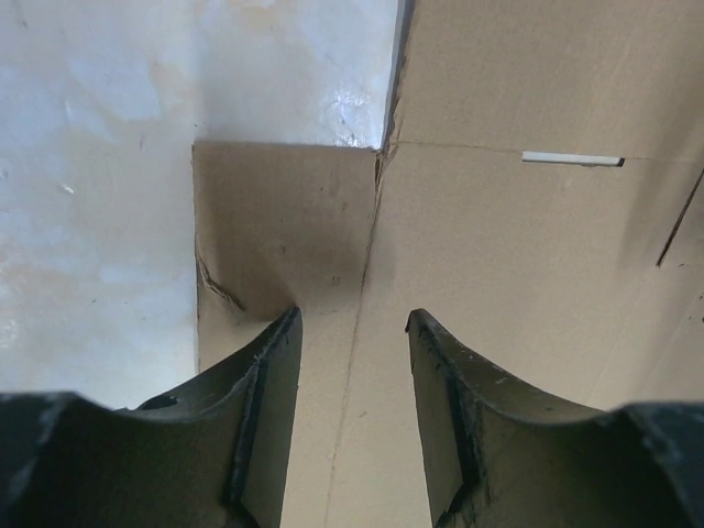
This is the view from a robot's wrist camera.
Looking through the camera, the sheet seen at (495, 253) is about 0.181 m away.
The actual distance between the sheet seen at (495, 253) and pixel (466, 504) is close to 0.121 m.
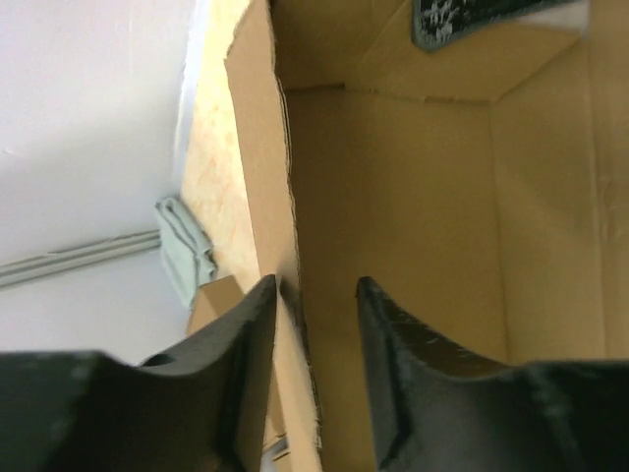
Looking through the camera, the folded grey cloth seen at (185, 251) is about 0.714 m away.
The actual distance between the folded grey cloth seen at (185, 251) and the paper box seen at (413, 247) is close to 0.589 m.
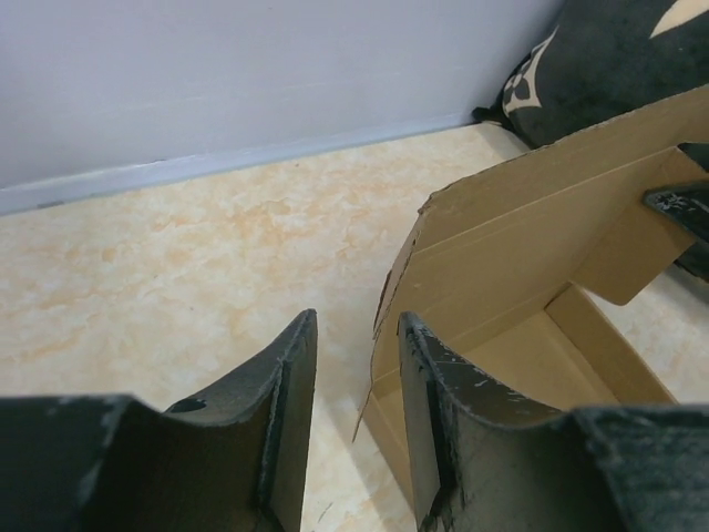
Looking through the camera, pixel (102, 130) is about 0.491 m away.
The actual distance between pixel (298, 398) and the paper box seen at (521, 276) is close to 0.299 m.
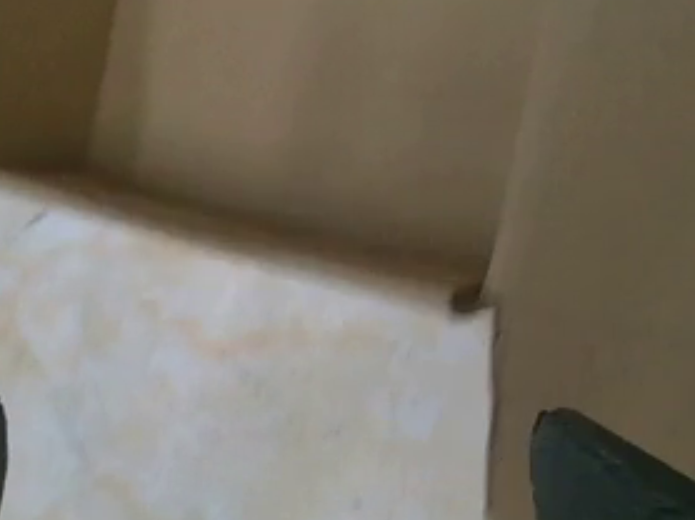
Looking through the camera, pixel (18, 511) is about 0.384 m away.
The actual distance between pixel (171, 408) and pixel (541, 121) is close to 0.178 m.
